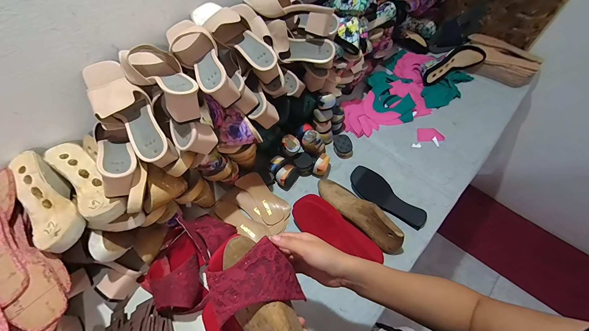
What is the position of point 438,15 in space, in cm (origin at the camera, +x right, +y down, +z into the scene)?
(59.0, -61.7, 102.9)

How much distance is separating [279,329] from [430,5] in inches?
46.99

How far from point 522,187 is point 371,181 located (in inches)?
47.26

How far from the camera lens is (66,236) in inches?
16.55

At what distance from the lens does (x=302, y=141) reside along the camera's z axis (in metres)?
0.71

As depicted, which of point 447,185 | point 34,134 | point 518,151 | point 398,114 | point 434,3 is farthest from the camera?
point 518,151

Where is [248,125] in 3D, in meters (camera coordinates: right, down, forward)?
(-0.098, -0.086, 0.541)

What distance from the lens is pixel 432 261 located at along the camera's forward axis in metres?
1.31

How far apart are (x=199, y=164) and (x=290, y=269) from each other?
29.2 cm

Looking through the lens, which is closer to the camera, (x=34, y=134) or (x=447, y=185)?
(x=34, y=134)

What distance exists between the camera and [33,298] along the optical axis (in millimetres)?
394

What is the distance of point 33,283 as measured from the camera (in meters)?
0.40

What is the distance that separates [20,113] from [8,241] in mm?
232

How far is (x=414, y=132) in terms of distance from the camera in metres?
0.80

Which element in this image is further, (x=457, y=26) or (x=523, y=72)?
(x=457, y=26)

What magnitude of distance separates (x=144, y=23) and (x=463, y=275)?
162.6cm

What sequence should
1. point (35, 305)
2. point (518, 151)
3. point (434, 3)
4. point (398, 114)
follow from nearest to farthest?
point (35, 305) < point (398, 114) < point (434, 3) < point (518, 151)

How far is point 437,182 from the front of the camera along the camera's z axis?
690 mm

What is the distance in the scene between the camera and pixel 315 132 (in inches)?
28.35

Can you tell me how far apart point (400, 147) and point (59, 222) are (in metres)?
0.83

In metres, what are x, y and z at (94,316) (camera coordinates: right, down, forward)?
(-0.424, 0.322, 0.533)

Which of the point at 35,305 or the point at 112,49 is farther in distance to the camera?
the point at 112,49

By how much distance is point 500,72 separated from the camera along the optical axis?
930mm
